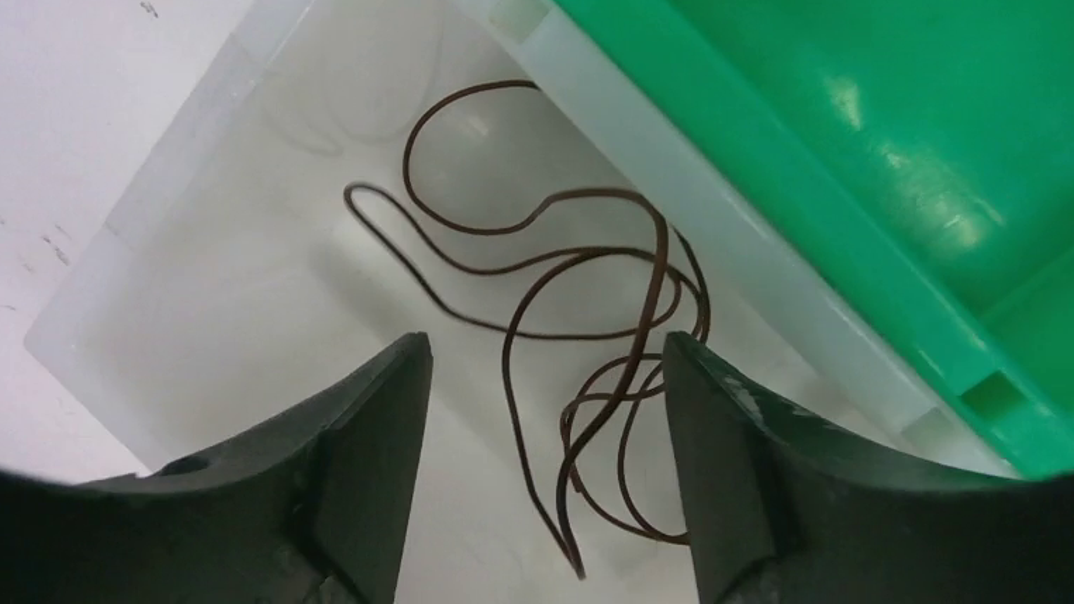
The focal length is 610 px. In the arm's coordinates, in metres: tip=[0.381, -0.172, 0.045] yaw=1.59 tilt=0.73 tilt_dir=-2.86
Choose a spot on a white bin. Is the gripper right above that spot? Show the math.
White bin: pixel (159, 294)
Spot straight below the gripper: (570, 313)
Offset right in the image: about -0.144 m
Offset up in the image: about 0.000 m
Image right, in the arm's axes = (cos(yaw), sin(yaw)) = (cos(1.59), sin(1.59)) = (-0.019, 1.000)
Image up, in the arm's axes = (-sin(yaw), cos(yaw)) = (-1.000, -0.019)
Move = offset right * image right + offset up * image up = -0.144 * (-0.019, 1.000) + 0.000 * (-1.000, -0.019) = (0.003, -0.144) m
Goal = tip + move = (0.381, -0.172) + (0.003, -0.144) = (0.384, -0.316) m
Length of the move = sqrt(0.003^2 + (-0.144)^2) = 0.144 m
Lined up (within 0.02 m)? 0.144 >= 0.02, so no
